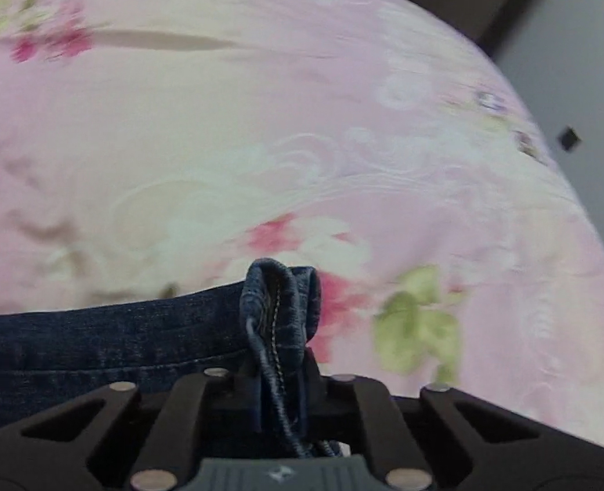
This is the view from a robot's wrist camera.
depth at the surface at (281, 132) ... 29.6 cm
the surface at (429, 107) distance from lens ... 40.1 cm
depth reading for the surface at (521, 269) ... 31.8 cm
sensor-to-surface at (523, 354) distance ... 27.4 cm
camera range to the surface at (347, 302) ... 24.0 cm
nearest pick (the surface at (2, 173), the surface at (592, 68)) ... the surface at (2, 173)
